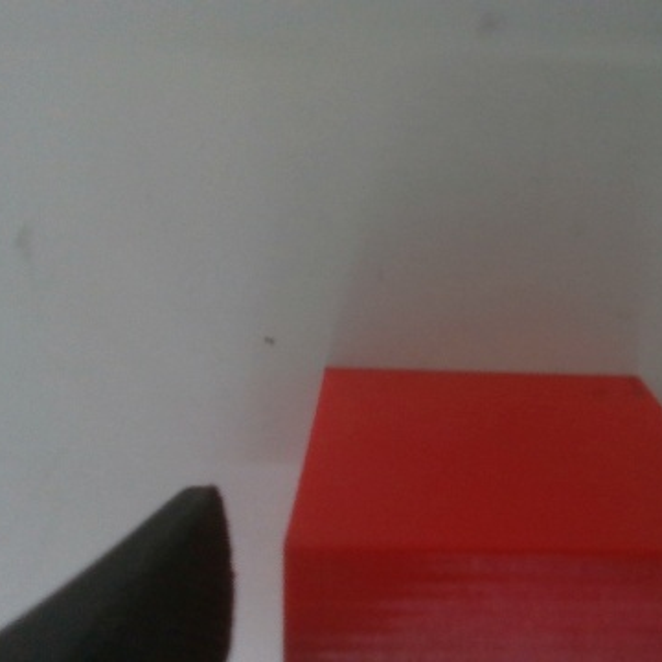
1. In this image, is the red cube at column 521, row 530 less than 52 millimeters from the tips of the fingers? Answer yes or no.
Yes.
